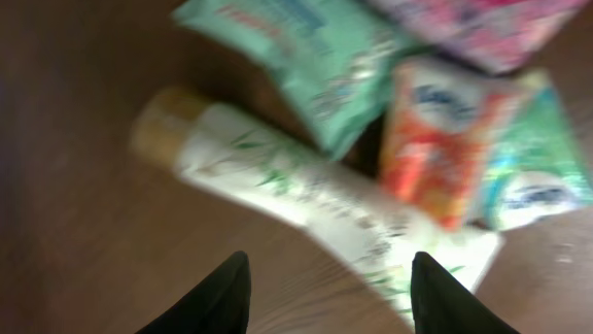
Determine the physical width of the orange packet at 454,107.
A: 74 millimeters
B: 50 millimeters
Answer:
B
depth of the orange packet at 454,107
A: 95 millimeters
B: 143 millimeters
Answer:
B
